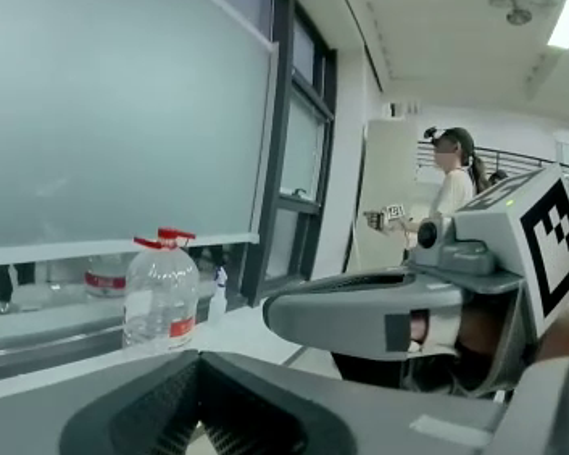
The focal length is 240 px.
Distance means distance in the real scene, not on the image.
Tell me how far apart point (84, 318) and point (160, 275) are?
0.502 meters

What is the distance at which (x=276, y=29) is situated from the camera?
4.669 feet

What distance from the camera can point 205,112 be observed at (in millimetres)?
1012

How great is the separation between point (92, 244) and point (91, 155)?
0.306 m

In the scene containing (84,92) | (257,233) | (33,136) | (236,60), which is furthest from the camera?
(257,233)

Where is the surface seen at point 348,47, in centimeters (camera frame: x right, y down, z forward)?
(73.6, -171.9, 219.2)

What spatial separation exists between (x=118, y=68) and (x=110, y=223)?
22.03 inches

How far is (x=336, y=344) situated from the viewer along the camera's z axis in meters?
0.122

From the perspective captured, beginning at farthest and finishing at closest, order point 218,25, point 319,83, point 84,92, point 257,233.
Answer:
1. point 319,83
2. point 257,233
3. point 218,25
4. point 84,92

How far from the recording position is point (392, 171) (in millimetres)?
2079

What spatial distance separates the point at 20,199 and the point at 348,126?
94.49 inches

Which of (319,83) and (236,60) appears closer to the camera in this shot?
(236,60)

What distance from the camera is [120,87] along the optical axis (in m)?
0.636

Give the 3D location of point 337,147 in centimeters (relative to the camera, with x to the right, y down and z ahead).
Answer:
(50.1, -71.4, 226.3)

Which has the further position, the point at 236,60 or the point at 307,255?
the point at 307,255

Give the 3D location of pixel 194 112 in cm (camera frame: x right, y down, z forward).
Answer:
(-36.4, -51.3, 95.6)

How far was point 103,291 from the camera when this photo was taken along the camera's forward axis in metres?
0.799

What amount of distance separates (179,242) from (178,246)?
0.72 inches

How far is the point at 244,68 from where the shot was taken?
120.8 cm

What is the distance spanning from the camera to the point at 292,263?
224.4 cm

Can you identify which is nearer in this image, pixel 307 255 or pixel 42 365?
pixel 42 365

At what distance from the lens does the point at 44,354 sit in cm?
46.0

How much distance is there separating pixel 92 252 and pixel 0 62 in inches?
26.55
